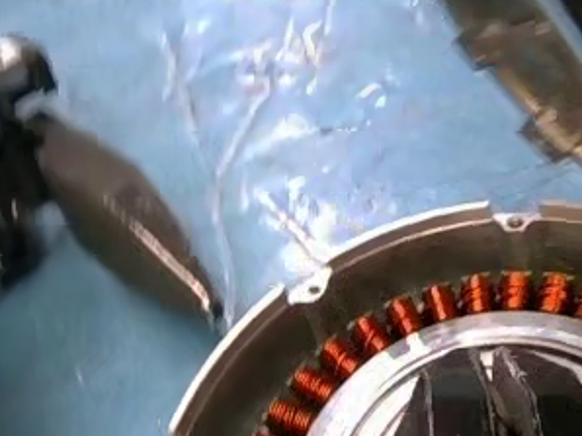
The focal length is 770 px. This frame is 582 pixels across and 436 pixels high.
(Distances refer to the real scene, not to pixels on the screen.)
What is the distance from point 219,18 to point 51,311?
12.4 cm

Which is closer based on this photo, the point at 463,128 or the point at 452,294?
the point at 452,294

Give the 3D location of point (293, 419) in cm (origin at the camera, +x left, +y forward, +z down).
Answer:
(0.0, 11.4, 3.0)

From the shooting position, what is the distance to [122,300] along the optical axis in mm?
189

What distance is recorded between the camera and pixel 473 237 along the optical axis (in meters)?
0.124

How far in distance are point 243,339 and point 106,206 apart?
0.182 feet

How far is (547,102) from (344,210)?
0.084 m

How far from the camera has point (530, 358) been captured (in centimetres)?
10.0

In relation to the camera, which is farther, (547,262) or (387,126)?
(387,126)

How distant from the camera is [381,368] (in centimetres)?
11.2

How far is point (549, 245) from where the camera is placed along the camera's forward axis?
4.76 inches

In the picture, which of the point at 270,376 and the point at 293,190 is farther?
the point at 293,190

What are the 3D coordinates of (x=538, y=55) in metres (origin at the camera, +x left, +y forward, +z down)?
(-0.034, 0.107, -0.023)

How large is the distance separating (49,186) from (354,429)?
3.95 inches

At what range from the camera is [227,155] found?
0.714 ft

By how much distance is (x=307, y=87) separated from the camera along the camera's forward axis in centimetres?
23.1

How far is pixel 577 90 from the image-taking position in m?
0.108

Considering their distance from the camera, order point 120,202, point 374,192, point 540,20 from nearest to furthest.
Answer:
point 540,20 < point 120,202 < point 374,192

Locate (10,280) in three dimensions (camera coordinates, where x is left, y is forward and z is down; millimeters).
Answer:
(68, 201, 16)

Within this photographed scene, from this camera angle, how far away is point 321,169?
0.204m

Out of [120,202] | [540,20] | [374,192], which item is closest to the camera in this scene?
[540,20]

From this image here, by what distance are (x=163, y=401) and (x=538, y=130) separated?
3.77 inches

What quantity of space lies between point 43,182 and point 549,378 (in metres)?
0.133
